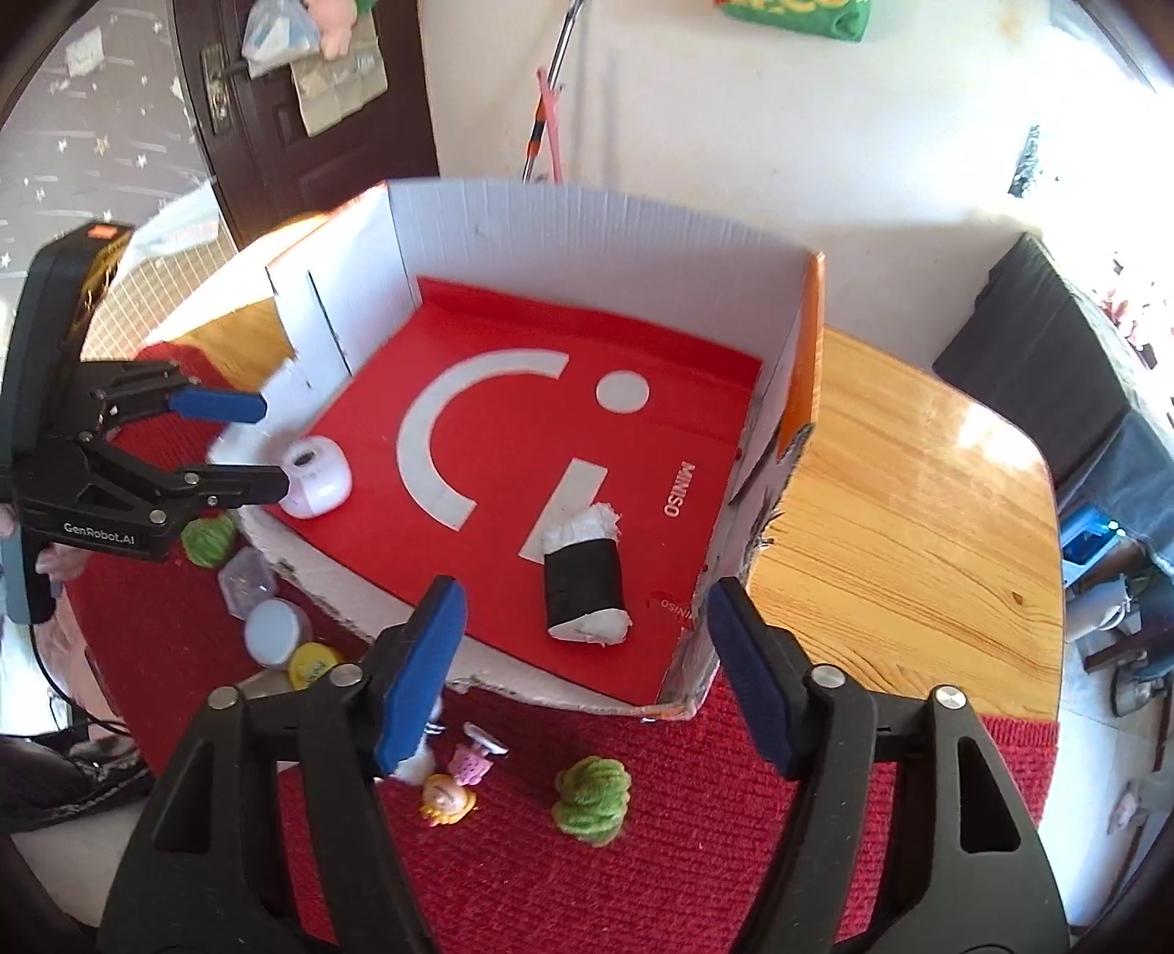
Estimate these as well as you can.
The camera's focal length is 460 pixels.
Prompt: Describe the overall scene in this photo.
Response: An open cardboard box with a red printed base sits on a table in a bright room, with a few things inside it and small toys and other items around it. Black gripper jaws with blue pads reach in from the bottom of the view, and another gripper comes in from the left. Behind the table are a pale wall and a dark door with bags hanging from its handle.

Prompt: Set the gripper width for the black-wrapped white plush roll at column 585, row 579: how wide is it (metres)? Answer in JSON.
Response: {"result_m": 0.035}

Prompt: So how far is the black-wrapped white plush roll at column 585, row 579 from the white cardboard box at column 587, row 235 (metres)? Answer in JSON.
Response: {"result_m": 0.188}

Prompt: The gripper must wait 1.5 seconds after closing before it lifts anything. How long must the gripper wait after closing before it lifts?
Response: 1.5 seconds

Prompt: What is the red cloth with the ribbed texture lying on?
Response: The red cloth is lying on a wooden table.

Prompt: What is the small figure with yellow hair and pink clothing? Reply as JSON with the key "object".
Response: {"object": "doll"}

